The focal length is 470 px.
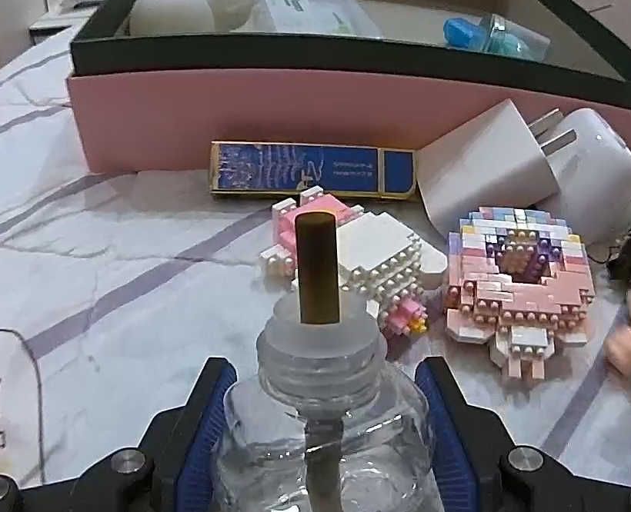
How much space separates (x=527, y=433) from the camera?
124mm

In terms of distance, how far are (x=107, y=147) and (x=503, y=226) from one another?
0.498ft

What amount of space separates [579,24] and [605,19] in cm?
133.1

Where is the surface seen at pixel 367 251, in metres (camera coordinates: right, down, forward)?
(0.015, -0.001, 0.135)

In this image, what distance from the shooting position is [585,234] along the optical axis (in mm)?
162

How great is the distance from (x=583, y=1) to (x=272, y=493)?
5.188 feet

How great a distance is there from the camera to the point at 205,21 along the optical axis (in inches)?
8.26

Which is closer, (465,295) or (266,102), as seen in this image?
(465,295)

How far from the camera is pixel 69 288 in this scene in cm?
14.0

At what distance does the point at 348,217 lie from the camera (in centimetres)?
14.8

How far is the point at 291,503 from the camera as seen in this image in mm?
85

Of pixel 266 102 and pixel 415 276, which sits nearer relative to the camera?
pixel 415 276

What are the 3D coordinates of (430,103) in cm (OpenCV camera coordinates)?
(4.4, -5.9, 17.2)

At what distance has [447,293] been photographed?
0.465 ft

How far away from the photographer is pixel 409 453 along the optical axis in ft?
0.310

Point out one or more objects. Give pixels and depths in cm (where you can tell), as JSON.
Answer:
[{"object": "striped bedsheet", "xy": [40, 280], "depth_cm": 14.1}, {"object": "pink storage box", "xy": [332, 111], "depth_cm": 17.3}, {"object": "clear glass bottle", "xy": [325, 471]}, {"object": "blue flat box", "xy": [313, 167], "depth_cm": 17.3}]

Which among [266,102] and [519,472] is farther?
[266,102]
